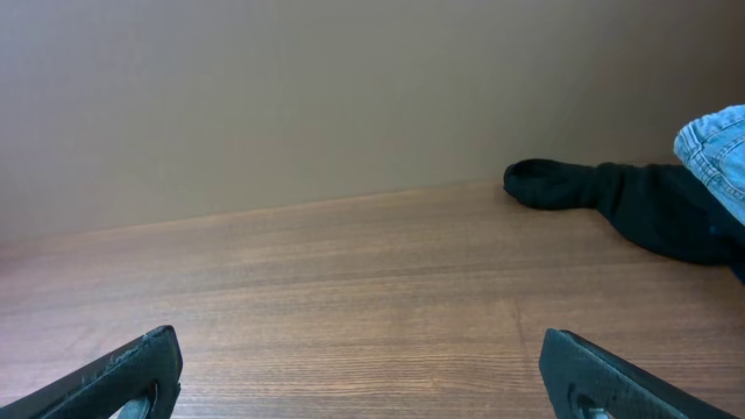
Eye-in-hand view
Which way should I jog the tool to line it up with the denim near (710, 140), left or right?
Right.
How far is it, along the gripper's heading, from the fingertips to the denim near (710, 140)?
9.8 inches.
